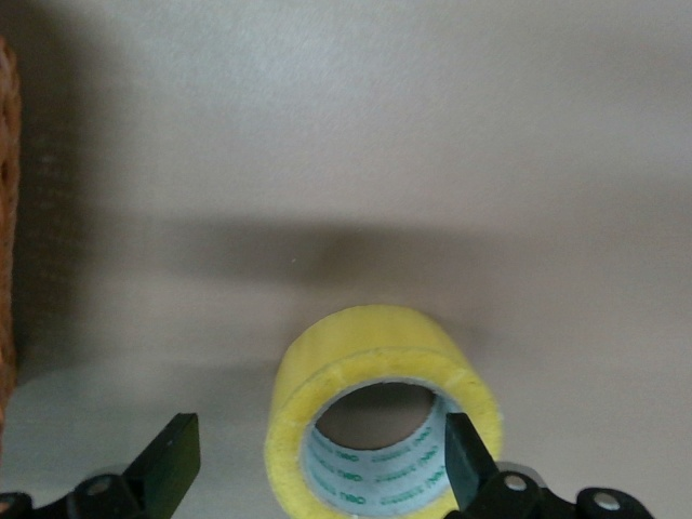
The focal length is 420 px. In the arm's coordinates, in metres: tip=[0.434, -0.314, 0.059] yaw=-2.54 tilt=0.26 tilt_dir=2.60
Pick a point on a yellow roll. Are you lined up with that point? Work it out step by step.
Yellow roll: at (361, 346)
Spot straight below the gripper: (320, 394)
Offset right in the image ≈ 0.019 m
Offset up in the image ≈ 0.019 m
Image right, in the arm's axes = (cos(yaw), sin(yaw)) = (cos(-2.54), sin(-2.54)) = (-0.824, -0.566)
Image up, in the arm's axes = (-sin(yaw), cos(yaw)) = (0.566, -0.824)
Move = offset right × image right + offset up × image up = 0.019 × (-0.824, -0.566) + 0.019 × (0.566, -0.824) = (-0.005, -0.026) m
New position = tip + move = (0.434, -0.314) + (-0.005, -0.026) = (0.429, -0.340) m
Length of the move = √((-0.005)² + (-0.026)²) = 0.026 m
Lined up (within 0.02 m)? 0.026 ≥ 0.02, so no
